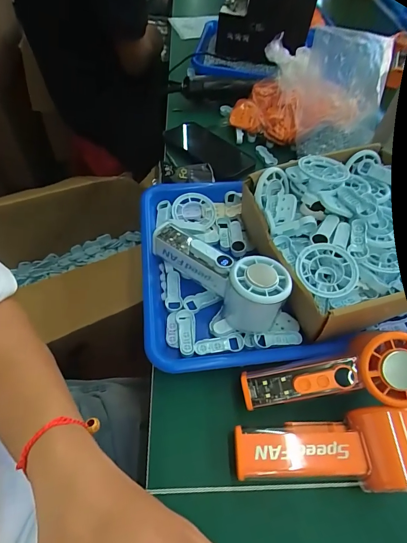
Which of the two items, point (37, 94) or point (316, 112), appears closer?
point (316, 112)

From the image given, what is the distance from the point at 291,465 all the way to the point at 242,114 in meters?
0.477

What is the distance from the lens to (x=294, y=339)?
0.341 m

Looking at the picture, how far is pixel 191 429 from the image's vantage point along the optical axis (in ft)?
1.022

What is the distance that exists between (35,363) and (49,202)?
56.7 centimetres

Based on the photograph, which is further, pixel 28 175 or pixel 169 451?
pixel 28 175

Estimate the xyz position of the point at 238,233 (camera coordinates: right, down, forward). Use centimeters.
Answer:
(4.4, -4.8, 41.4)

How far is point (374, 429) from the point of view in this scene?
26.1 centimetres

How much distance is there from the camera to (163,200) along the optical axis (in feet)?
1.421

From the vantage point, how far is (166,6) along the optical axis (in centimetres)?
127.7

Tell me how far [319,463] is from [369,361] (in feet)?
0.291

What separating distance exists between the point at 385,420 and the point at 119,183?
67.5 cm

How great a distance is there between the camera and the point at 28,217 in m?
0.753

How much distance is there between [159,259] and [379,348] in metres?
0.235

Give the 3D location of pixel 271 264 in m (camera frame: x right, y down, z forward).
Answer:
(0.065, -0.007, 0.317)

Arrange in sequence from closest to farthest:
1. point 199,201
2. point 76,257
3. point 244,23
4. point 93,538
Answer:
point 93,538, point 199,201, point 244,23, point 76,257

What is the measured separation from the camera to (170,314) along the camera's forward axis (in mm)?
354

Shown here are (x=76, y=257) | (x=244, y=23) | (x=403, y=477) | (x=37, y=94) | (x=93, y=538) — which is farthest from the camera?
(x=37, y=94)

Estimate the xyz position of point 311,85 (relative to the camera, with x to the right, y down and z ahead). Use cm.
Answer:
(14.9, -25.6, 46.0)

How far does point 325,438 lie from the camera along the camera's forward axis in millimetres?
267

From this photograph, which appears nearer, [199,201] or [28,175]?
[199,201]

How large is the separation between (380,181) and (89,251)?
2.363ft

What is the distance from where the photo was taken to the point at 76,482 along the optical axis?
0.174m
